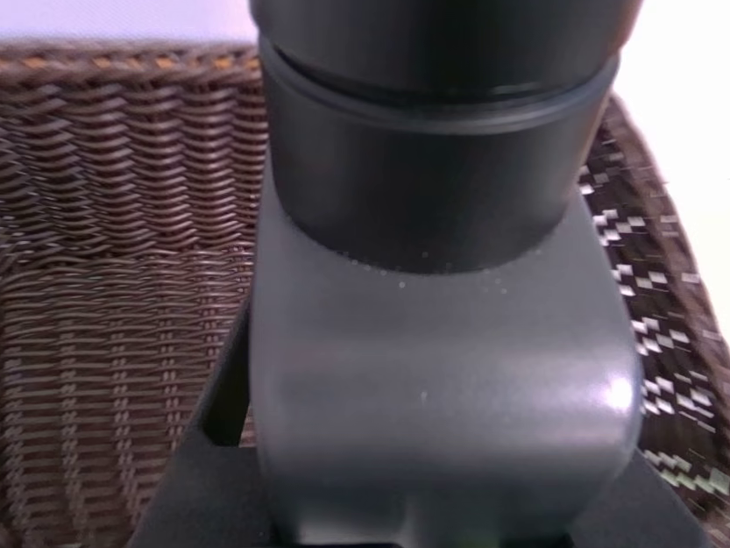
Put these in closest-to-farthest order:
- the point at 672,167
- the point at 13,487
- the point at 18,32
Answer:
the point at 18,32
the point at 13,487
the point at 672,167

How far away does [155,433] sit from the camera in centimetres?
23.3

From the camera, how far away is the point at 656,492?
8.3cm

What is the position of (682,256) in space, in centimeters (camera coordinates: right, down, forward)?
(12.0, -0.6, 21.9)

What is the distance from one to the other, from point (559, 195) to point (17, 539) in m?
0.235

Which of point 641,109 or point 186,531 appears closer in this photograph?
point 186,531

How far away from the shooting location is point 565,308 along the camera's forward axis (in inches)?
2.53

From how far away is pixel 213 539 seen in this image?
72 millimetres

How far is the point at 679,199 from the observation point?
38.2 centimetres

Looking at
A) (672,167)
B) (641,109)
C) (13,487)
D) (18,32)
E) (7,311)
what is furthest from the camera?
(672,167)

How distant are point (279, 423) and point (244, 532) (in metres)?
0.025

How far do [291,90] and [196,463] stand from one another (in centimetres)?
5.6

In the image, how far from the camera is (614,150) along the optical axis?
0.772 ft

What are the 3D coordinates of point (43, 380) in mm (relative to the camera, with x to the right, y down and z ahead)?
(-136, 45, 229)

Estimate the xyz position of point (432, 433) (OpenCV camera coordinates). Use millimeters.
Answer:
(7, 16, 58)

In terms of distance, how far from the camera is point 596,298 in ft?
0.217

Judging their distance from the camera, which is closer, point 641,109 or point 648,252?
point 648,252

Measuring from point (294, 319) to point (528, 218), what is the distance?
27mm

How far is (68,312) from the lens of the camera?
0.800 feet

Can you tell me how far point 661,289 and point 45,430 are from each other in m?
0.251

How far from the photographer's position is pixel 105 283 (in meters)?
0.253

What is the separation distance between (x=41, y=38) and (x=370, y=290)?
18.6 centimetres

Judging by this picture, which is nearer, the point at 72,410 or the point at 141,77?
the point at 141,77
